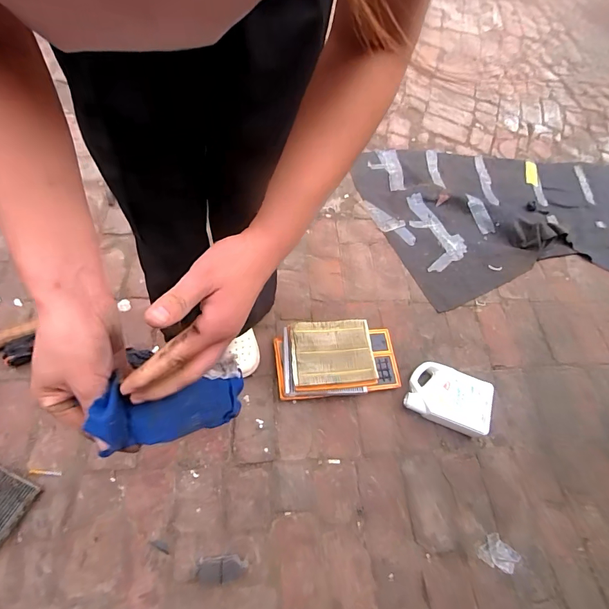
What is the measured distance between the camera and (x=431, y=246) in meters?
1.37

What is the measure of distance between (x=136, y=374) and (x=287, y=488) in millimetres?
783

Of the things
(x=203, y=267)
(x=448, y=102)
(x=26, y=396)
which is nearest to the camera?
(x=203, y=267)

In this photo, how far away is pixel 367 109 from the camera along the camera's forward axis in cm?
31.4

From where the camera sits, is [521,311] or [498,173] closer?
[521,311]

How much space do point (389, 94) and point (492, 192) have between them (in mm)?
1469

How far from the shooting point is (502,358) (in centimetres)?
121.2

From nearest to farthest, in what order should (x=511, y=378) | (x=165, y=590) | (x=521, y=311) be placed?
(x=165, y=590) → (x=511, y=378) → (x=521, y=311)

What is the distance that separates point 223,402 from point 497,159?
1808 millimetres

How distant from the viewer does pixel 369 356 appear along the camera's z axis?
40.98 inches

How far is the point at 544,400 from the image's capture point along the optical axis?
116.6 cm

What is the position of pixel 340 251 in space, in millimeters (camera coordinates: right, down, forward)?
(129, -191, 1331)

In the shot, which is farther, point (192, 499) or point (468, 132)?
point (468, 132)

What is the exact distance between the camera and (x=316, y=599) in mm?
837

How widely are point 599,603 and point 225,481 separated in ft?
3.17

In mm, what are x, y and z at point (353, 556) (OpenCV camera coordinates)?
(119, 610, 895)

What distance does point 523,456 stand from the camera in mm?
1058

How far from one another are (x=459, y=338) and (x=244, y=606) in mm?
942

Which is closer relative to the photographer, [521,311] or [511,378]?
[511,378]

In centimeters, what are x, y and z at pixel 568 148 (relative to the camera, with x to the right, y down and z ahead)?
(123.1, -72.7, 172.3)

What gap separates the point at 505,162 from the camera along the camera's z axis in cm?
168.8

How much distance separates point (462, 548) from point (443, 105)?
180.9cm

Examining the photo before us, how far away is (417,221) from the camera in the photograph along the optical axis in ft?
4.67
